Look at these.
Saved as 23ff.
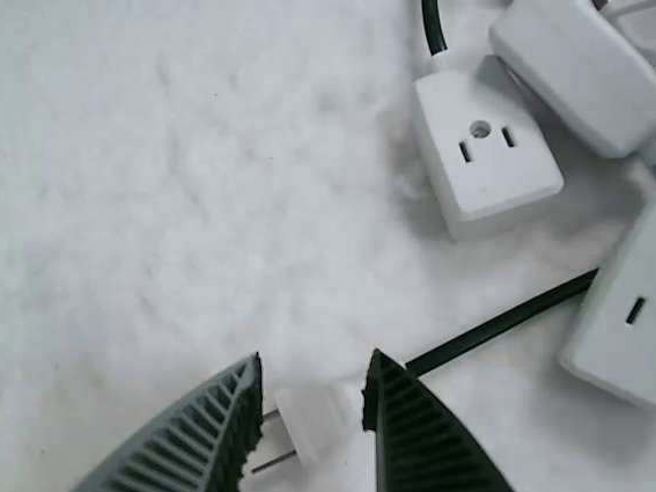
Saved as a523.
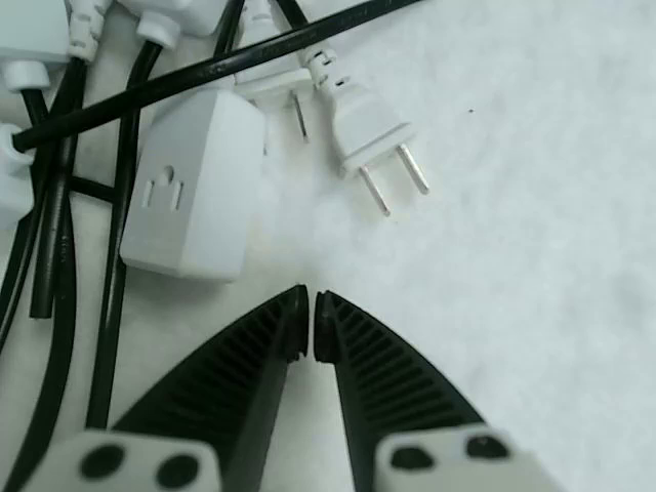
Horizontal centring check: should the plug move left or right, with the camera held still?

right

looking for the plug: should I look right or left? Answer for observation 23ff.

right

